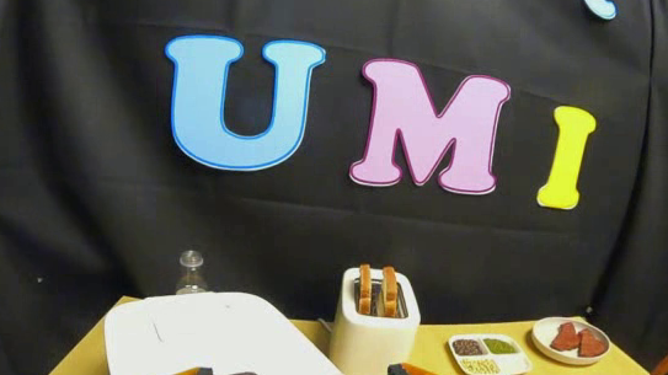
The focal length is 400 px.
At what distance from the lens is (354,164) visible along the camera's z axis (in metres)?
0.827

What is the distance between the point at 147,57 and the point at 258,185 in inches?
15.86

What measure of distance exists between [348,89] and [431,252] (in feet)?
1.455

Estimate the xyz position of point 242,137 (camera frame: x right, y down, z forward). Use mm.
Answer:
(-187, -119, 790)

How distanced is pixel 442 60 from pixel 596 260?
2.254 feet

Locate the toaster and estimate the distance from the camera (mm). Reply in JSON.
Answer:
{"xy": [373, 325], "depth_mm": 548}

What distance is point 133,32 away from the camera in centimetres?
71.4

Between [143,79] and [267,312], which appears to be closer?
[267,312]

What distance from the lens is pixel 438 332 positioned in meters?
0.782

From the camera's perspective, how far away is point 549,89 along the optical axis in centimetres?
80.0

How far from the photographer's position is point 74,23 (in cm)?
66.1

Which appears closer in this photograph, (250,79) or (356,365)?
(356,365)

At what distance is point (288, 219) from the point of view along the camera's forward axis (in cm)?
82.5

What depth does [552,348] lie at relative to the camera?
66.3 centimetres

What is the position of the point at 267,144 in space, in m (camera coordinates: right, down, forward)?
(-0.136, -0.101, 0.800)

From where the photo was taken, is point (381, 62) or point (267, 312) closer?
point (267, 312)

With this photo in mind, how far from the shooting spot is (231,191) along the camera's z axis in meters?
0.804

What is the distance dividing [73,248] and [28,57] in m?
0.520
